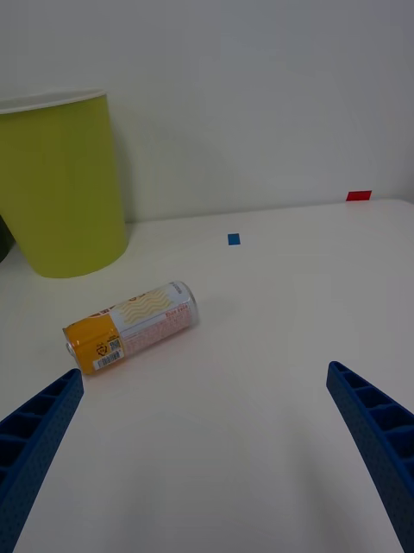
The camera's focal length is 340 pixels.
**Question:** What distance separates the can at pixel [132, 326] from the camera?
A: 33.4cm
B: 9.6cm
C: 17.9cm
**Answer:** A

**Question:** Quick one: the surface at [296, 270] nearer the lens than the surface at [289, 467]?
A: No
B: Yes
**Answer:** A

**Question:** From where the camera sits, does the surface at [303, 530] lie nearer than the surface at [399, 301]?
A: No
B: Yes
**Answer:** B

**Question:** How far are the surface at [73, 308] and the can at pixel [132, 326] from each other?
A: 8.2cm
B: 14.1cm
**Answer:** B

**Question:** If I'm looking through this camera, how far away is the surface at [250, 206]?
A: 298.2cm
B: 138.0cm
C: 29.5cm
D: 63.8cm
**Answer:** D

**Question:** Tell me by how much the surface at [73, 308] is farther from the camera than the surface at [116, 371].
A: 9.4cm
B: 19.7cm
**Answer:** A

